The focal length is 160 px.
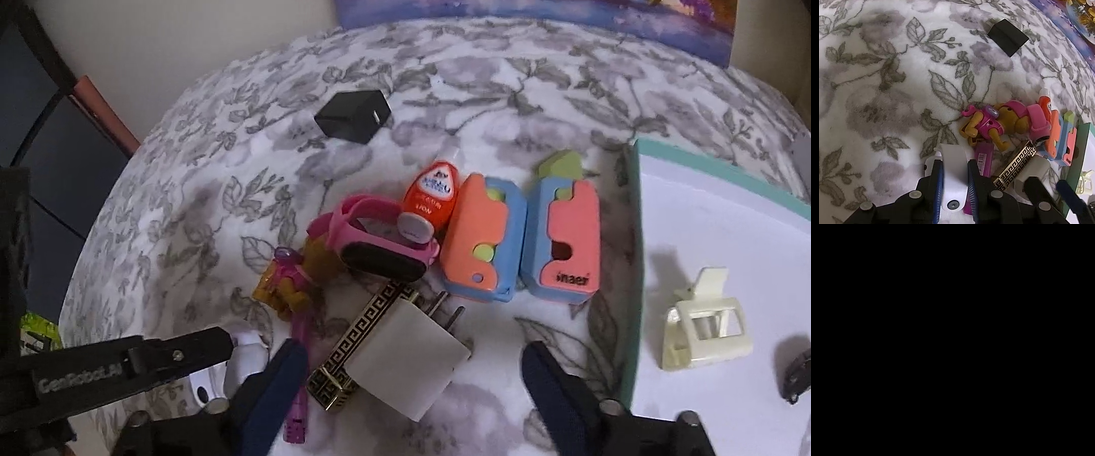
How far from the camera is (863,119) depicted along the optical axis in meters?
0.14

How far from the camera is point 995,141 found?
6.07 inches

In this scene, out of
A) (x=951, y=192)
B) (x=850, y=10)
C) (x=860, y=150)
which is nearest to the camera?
(x=951, y=192)

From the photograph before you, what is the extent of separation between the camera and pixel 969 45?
20.7 cm

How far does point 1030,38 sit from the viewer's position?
0.26 metres

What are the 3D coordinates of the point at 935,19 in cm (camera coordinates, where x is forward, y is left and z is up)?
(20.2, 3.0, 13.5)

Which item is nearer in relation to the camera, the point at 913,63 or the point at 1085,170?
the point at 913,63

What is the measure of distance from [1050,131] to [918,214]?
0.654 ft

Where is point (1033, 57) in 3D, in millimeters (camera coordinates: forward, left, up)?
(245, -133, 96)

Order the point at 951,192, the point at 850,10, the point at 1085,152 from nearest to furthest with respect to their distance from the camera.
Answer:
1. the point at 951,192
2. the point at 850,10
3. the point at 1085,152

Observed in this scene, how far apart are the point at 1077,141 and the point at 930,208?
0.980ft

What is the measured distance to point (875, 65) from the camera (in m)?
0.16

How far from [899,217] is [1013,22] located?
30.2 centimetres

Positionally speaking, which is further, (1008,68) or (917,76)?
(1008,68)

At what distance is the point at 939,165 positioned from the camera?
0.10m

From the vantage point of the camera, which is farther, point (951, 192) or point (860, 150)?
point (860, 150)

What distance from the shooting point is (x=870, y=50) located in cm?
15.9

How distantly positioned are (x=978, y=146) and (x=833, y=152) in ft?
0.51

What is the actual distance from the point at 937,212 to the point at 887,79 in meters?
0.14

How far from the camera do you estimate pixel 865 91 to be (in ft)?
0.48

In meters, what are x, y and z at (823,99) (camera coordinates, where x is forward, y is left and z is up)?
(0.128, 0.145, 0.017)

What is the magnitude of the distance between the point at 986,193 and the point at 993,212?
1.4 centimetres

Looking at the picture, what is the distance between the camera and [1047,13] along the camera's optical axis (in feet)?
1.08
